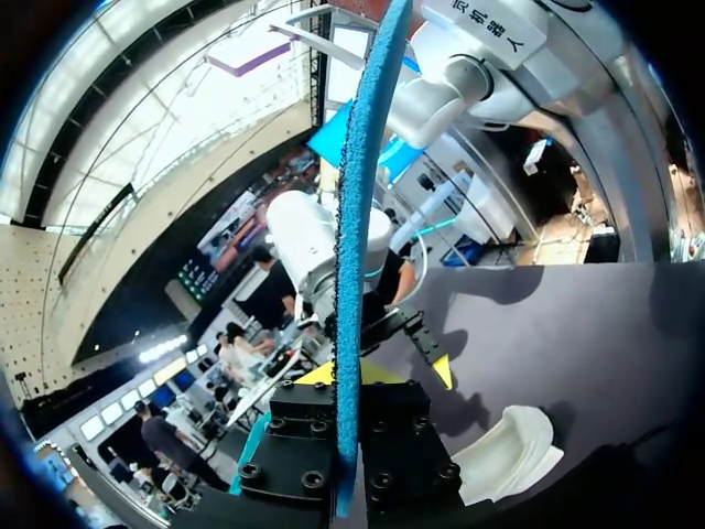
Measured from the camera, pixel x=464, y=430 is 0.29 m away.
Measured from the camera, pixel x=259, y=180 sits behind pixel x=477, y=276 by 5.16 m.
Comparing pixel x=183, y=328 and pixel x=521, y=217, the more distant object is pixel x=183, y=328.
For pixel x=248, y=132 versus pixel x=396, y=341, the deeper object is pixel x=248, y=132.
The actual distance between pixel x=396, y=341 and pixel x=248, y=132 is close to 6.07 m.
